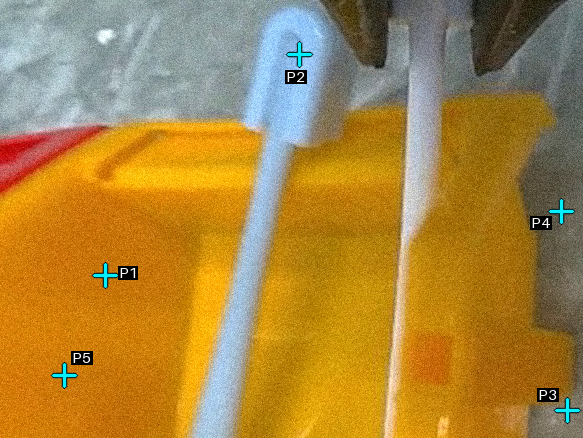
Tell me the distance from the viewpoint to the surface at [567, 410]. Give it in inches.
7.0 inches
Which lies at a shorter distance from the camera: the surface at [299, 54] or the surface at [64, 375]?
The surface at [299, 54]
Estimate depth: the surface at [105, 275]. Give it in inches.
8.2 inches
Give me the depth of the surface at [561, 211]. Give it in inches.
7.3 inches
